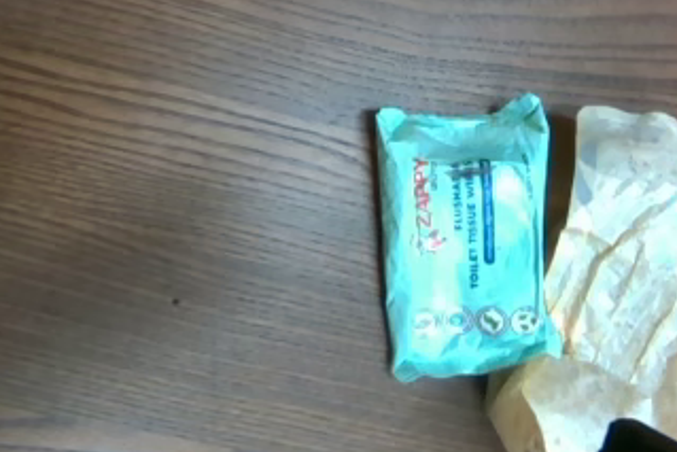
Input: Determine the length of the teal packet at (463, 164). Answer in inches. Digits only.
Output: 4.7
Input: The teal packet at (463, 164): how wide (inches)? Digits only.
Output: 2.7
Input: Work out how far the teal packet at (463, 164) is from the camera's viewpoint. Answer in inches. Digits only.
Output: 12.0
